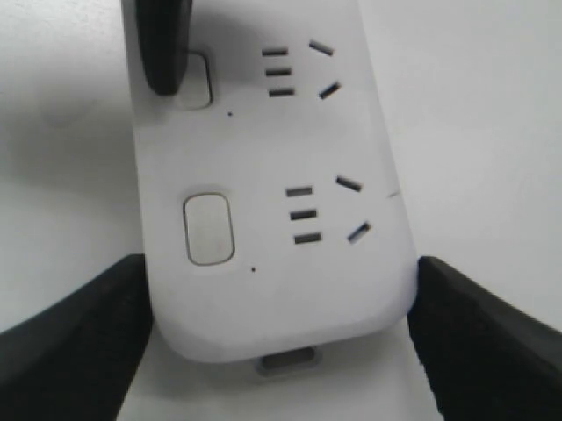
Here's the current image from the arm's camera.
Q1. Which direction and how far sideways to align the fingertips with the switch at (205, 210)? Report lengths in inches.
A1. 0.7 inches to the left.

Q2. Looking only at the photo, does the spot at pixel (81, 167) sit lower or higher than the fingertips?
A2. Higher.

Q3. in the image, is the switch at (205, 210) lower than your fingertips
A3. No.

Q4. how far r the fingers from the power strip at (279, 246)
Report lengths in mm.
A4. Roughly 28 millimetres.

